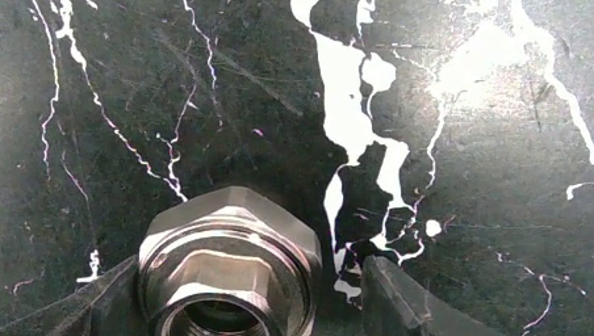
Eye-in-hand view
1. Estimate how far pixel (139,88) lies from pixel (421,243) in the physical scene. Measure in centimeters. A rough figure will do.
That's roughly 8 cm.
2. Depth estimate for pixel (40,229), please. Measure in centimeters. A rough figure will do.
Its depth is about 15 cm.
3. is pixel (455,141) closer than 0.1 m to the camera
no
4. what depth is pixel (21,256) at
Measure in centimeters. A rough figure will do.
Estimated at 15 cm.
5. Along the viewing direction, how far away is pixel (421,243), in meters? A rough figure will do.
Maybe 0.15 m.
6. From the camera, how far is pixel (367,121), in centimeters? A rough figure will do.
It's about 14 cm away.
